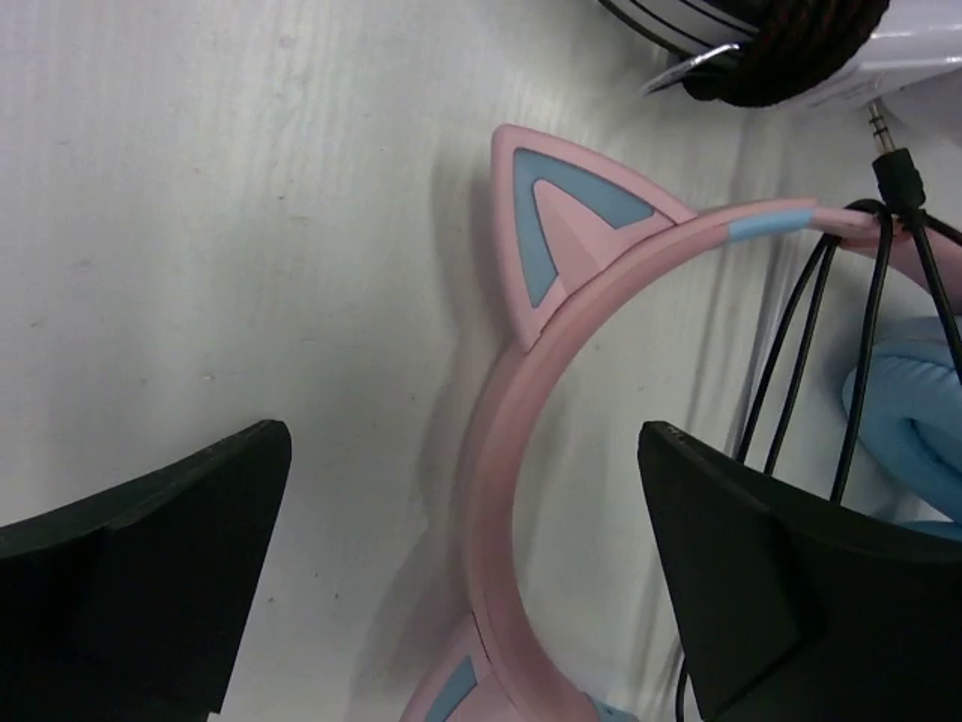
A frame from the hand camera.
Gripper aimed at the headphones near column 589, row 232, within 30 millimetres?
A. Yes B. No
B
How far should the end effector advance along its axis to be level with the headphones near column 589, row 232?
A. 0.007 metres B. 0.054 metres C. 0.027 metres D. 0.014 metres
C
